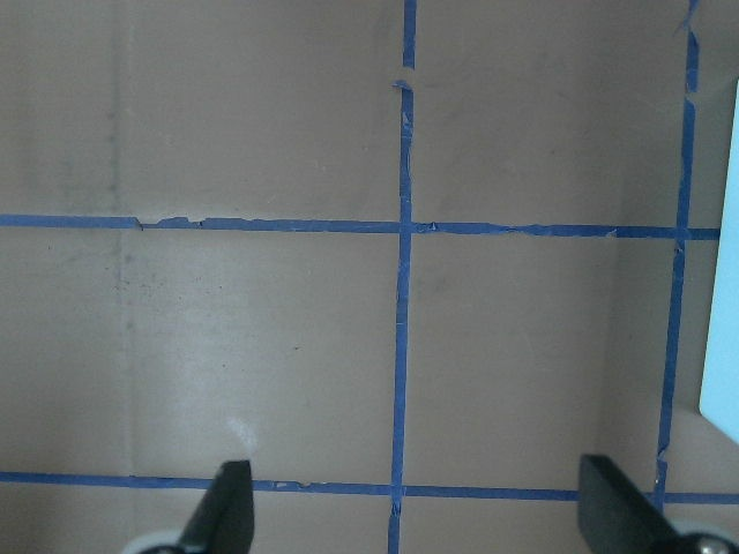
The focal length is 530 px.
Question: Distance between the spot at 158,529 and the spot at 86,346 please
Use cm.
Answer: 18.5 cm

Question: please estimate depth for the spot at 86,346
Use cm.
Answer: 48.3 cm

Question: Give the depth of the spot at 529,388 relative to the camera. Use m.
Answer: 0.476 m

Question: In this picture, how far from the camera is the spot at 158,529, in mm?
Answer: 501 mm

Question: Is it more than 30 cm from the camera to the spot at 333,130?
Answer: Yep

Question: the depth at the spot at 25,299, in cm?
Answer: 48.0 cm

